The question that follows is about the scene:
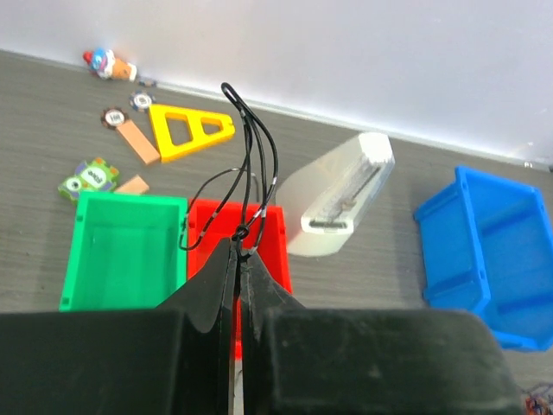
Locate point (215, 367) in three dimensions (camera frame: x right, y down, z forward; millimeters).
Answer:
(-9, 23, 52)

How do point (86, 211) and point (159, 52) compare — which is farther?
point (159, 52)

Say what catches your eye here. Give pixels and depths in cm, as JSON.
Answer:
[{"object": "red bin", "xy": [278, 232], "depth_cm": 46.4}]

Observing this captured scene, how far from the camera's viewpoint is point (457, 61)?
0.614 m

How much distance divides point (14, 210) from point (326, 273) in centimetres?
42.3

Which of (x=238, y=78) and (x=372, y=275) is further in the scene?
(x=238, y=78)

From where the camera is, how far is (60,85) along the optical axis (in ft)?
1.755

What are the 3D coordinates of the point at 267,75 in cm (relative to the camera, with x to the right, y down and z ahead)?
(-1.6, -21.8, 61.8)

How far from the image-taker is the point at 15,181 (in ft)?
1.479

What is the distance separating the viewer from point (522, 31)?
0.571 m

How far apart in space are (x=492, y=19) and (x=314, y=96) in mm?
274

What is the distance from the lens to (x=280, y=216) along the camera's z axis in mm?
473

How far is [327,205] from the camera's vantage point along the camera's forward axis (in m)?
0.466

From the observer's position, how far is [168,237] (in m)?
0.484

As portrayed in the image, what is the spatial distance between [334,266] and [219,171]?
224mm

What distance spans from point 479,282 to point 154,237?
422mm

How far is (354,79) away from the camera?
2.077 feet

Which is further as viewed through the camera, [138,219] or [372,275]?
[372,275]
